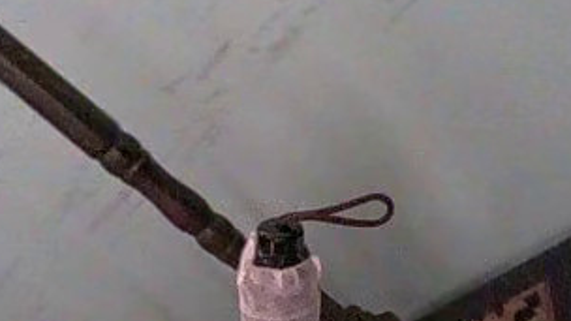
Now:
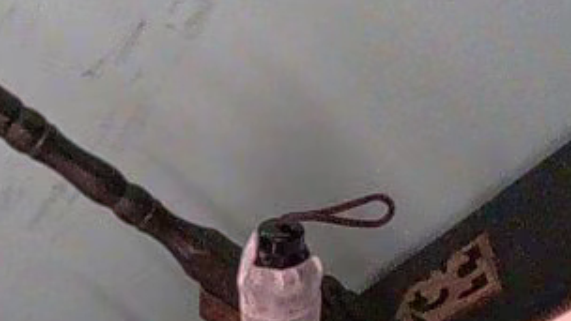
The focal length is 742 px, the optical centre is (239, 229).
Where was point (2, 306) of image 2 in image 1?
[53, 302]
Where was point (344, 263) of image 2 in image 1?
[397, 294]
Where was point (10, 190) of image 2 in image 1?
[75, 192]
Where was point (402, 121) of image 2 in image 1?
[473, 162]
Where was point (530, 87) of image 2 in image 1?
out of view
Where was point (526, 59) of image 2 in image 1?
out of view
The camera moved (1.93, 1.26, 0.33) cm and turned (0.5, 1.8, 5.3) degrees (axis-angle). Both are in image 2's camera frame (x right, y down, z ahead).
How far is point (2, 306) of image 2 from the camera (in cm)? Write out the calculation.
In image 1: (53, 302)
Lens distortion: small
Without the rotation = (53, 302) rotated by (-0.5, -1.8, -5.3) degrees = (36, 327)
Disparity in x = 36 - 2 = 34 px
Pixels from centre = 36 - 239 = -203 px
Depth = (focal length * move right - pixels from centre * move ahead) / disparity = (742 * 1.93 - (-203) * 0.33) / 34 = (1432.06 - (-66.99)) / 34 = 1499.05 / 34 = 44.1 cm
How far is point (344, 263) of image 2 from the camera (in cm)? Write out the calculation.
In image 1: (397, 294)
Lens distortion: small
Without the rotation = (397, 294) rotated by (-0.5, -1.8, -5.3) degrees = (379, 286)
Disparity in x = 379 - 344 = 35 px
Pixels from centre = 379 - 239 = 140 px
Depth = (focal length * move right - pixels from centre * move ahead) / disparity = (742 * 1.93 - 140 * 0.33) / 35 = (1432.06 - 46.2) / 35 = 1385.86 / 35 = 39.6 cm
